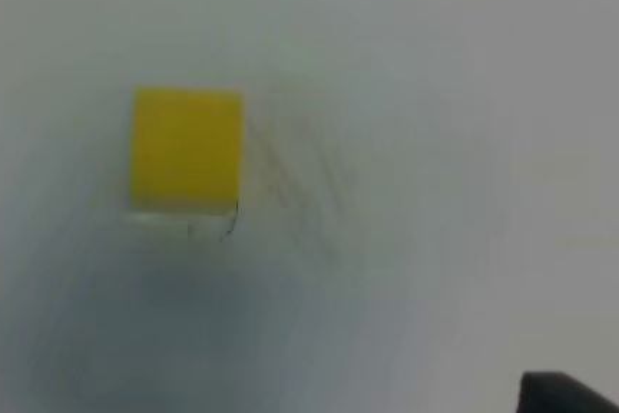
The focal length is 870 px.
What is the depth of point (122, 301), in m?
0.345
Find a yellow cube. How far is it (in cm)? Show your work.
Pixel: (185, 148)
Endpoints: (183, 211), (190, 89)
Apparent size = sqrt((190 - 183)**2 + (211 - 89)**2) = 122 px
Actual size ~ 4.6 cm
Distance from the camera = focal length * actual size / apparent size = 870 * 4.6 / 122 = 32.8 cm
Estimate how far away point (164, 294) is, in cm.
34.6
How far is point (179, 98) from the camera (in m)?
0.324
